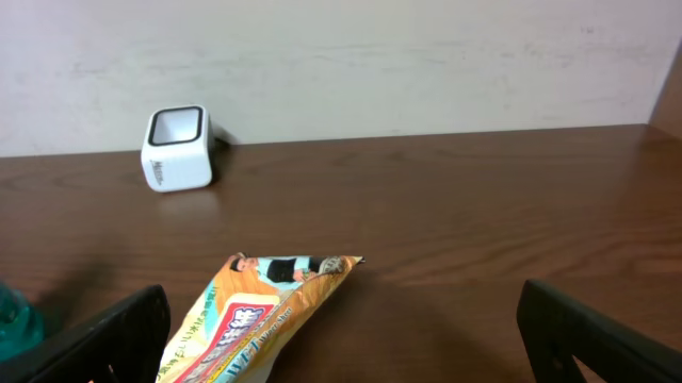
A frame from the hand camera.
From the camera's view, which way, left or right, would the blue Listerine bottle seen at column 19, row 317 need to slide to meet the gripper?
[A] left [B] right
[B] right
Splitting the photo into two halves along a vertical line through the gripper, is the blue Listerine bottle seen at column 19, row 317 found in the right or left part?
[A] left [B] right
[A] left
